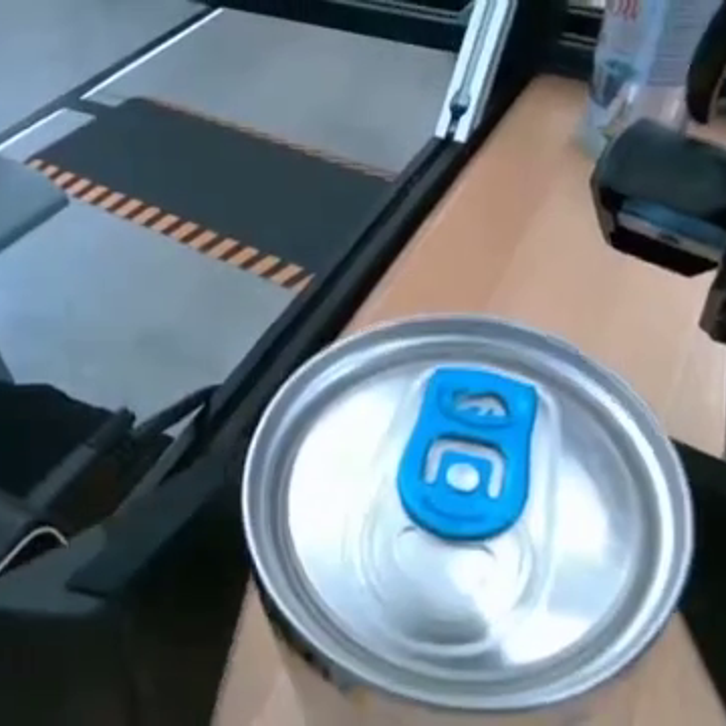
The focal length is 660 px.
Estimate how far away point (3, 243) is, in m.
0.489
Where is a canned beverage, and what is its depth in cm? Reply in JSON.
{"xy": [468, 493], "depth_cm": 8.5}
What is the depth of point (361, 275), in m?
0.299
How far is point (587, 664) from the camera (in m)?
0.075
